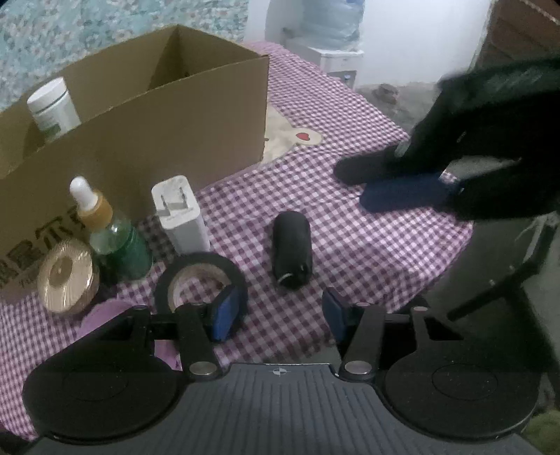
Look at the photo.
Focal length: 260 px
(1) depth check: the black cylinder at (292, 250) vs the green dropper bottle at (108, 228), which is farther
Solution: The black cylinder is further away.
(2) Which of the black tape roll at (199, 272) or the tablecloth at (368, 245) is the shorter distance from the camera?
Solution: Looks like the black tape roll.
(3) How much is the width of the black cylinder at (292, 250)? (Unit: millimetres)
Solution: Close to 30 mm.
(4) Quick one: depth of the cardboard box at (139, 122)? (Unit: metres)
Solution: 0.14 m or so.
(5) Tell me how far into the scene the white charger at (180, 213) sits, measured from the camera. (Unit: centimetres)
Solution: Around 16 cm.
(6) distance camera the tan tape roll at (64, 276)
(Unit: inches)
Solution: About 5 in.
